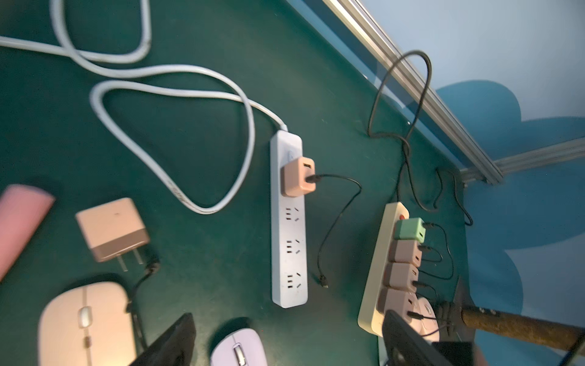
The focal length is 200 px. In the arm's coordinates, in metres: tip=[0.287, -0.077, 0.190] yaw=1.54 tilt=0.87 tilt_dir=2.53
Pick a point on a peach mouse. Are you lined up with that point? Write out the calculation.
Peach mouse: pixel (84, 323)
Spot straight below the gripper: (206, 275)
Offset right in the picture ~ -0.097 m
Offset up in the picture ~ -0.025 m
Picture right, in the arm's axes = (cos(yaw), sin(yaw)) = (cos(1.54), sin(1.54)) = (0.031, 1.000)
Picture up, in the arm's axes = (-sin(yaw), cos(yaw)) = (-1.000, 0.031)
Move = offset right * picture right + offset up * picture up = -0.097 * (0.031, 1.000) + (-0.025) * (-1.000, 0.031) = (0.022, -0.098) m
Goal = tip + move = (0.287, -0.077) + (0.022, -0.098) = (0.309, -0.175) m
Length of the move = sqrt(0.022**2 + (-0.098)**2) = 0.100 m
Lined up (within 0.02 m)? 0.100 >= 0.02, so no
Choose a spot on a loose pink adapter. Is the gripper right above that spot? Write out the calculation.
Loose pink adapter: pixel (112, 228)
Spot straight below the gripper: (206, 275)
Offset right in the picture ~ -0.088 m
Offset up in the picture ~ 0.046 m
Picture right, in the arm's axes = (cos(yaw), sin(yaw)) = (cos(1.54), sin(1.54)) = (0.031, 1.000)
Picture up, in the arm's axes = (-sin(yaw), cos(yaw)) = (-1.000, 0.031)
Move = offset right * picture right + offset up * picture up = -0.088 * (0.031, 1.000) + 0.046 * (-1.000, 0.031) = (-0.049, -0.087) m
Goal = tip + move = (0.287, -0.077) + (-0.049, -0.087) = (0.238, -0.164) m
Length of the move = sqrt((-0.049)**2 + (-0.087)**2) = 0.100 m
Lined up (within 0.02 m)? 0.100 >= 0.02, so no
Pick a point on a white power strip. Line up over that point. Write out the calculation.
White power strip: pixel (288, 237)
Spot straight below the gripper: (206, 275)
Offset right in the picture ~ 0.094 m
Offset up in the picture ~ 0.042 m
Picture right, in the arm's axes = (cos(yaw), sin(yaw)) = (cos(1.54), sin(1.54)) = (0.031, 1.000)
Picture up, in the arm's axes = (-sin(yaw), cos(yaw)) = (-1.000, 0.031)
Move = offset right * picture right + offset up * picture up = 0.094 * (0.031, 1.000) + 0.042 * (-1.000, 0.031) = (-0.039, 0.095) m
Goal = tip + move = (0.287, -0.077) + (-0.039, 0.095) = (0.248, 0.018) m
Length of the move = sqrt((-0.039)**2 + 0.095**2) = 0.103 m
Lined up before the move (within 0.02 m)? 0.103 >= 0.02, so no
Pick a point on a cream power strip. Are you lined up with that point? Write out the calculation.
Cream power strip: pixel (376, 269)
Spot straight below the gripper: (206, 275)
Offset right in the picture ~ 0.295 m
Offset up in the picture ~ -0.007 m, after correcting for the viewing angle (in raw pixels, the point is above the landing spot)
Picture right, in the arm's axes = (cos(yaw), sin(yaw)) = (cos(1.54), sin(1.54)) = (0.031, 1.000)
Picture up, in the arm's axes = (-sin(yaw), cos(yaw)) = (-1.000, 0.031)
Move = offset right * picture right + offset up * picture up = 0.295 * (0.031, 1.000) + (-0.007) * (-1.000, 0.031) = (0.016, 0.295) m
Goal = tip + move = (0.287, -0.077) + (0.016, 0.295) = (0.303, 0.218) m
Length of the move = sqrt(0.016**2 + 0.295**2) = 0.295 m
Lined up (within 0.02 m)? 0.295 >= 0.02, so no
